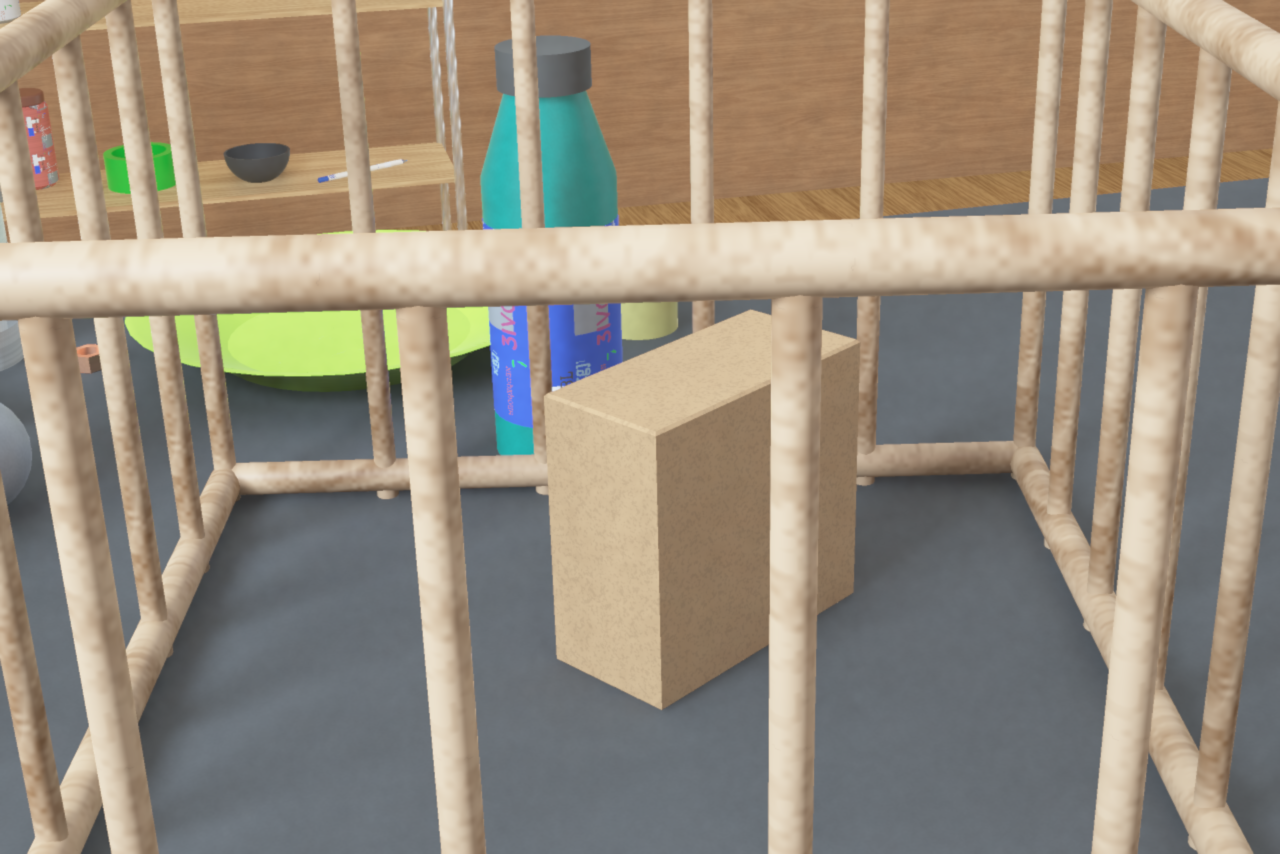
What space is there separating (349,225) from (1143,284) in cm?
380.4

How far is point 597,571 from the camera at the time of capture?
0.453 m

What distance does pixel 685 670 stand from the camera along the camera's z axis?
0.455 m

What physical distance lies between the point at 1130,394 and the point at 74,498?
293 mm

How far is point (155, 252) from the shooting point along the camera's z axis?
0.773ft

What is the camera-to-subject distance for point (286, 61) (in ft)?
12.400

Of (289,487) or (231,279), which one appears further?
(289,487)

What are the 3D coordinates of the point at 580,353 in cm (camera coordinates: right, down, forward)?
(-1.9, -2.4, 57.3)

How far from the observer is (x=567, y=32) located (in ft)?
12.773

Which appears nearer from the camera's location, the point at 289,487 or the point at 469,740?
the point at 469,740

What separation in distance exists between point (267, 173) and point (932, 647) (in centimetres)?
213.6

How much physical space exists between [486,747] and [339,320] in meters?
0.311

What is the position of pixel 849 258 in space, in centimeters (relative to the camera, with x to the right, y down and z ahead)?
(2.8, -2.2, 23.5)

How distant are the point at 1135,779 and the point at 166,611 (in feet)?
0.960

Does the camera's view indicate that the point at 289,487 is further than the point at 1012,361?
No

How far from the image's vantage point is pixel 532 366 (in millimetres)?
554

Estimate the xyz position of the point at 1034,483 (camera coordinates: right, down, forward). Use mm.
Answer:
(121, 17, 544)

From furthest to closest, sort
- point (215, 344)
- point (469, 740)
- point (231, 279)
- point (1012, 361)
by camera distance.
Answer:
point (1012, 361) → point (215, 344) → point (469, 740) → point (231, 279)

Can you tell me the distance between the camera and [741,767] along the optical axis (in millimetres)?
430

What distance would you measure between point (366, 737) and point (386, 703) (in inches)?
0.62

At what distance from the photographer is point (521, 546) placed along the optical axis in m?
0.538

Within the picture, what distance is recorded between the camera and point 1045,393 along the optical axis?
637mm

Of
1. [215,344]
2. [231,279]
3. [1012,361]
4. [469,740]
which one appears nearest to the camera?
[231,279]
